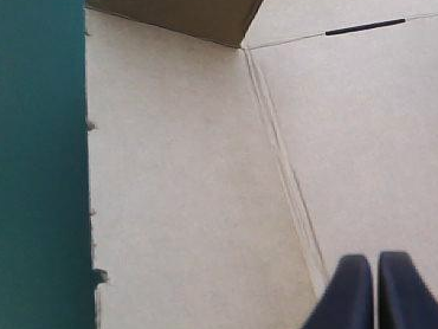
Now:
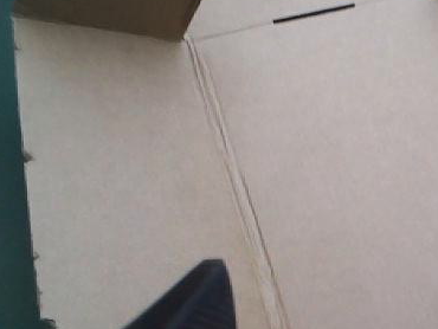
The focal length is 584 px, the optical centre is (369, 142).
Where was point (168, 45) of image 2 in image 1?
[226, 49]
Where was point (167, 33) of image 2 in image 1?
[226, 37]
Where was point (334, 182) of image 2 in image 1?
[385, 178]
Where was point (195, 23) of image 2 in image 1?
[252, 32]
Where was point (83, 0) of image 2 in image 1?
out of view
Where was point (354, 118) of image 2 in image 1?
[405, 120]
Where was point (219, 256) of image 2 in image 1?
[268, 242]
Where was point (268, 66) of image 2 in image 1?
[320, 72]
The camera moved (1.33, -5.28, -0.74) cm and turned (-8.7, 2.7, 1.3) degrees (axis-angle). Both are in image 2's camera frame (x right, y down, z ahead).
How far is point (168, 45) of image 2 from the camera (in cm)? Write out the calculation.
Match in image 1: (226, 49)
Lens distortion: small
Corrected for the turn = (226, 49) rotated by (8.7, -2.7, -1.3) degrees = (187, -43)
Disparity in y = -43 - 45 = -88 px
Pixels from centre = -43 - 142 = -185 px
Depth = (focal length * move down - pixels from centre * move ahead) / disparity = (584 * (-5.28) - (-185) * (-0.74)) / (-88) = (-3083.52 - 136.9) / (-88) = -3220.42 / (-88) = 36.6 cm
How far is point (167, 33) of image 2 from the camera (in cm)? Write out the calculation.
Match in image 1: (226, 37)
Lens distortion: small
Corrected for the turn = (226, 37) rotated by (8.7, -2.7, -1.3) degrees = (186, -56)
Disparity in y = -56 - 33 = -89 px
Pixels from centre = -56 - 142 = -198 px
Depth = (focal length * move down - pixels from centre * move ahead) / disparity = (584 * (-5.28) - (-198) * (-0.74)) / (-89) = (-3083.52 - 146.52) / (-89) = -3230.04 / (-89) = 36.3 cm
